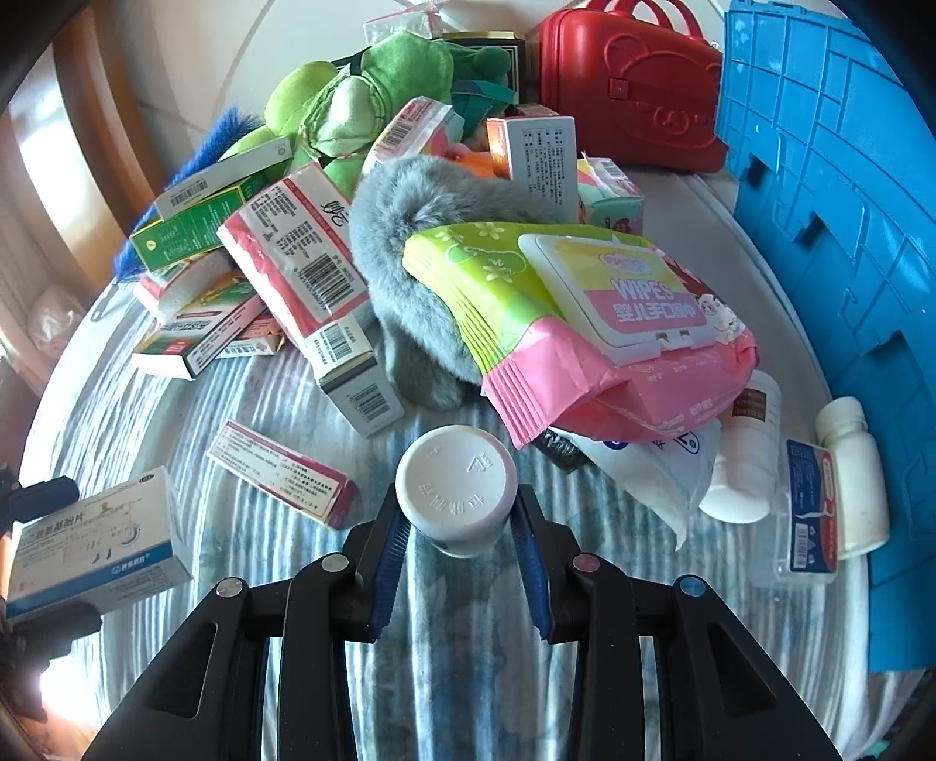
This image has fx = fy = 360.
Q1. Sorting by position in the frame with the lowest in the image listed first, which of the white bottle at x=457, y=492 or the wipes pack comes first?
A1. the white bottle

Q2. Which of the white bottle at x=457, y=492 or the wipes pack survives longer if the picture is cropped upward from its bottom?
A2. the wipes pack

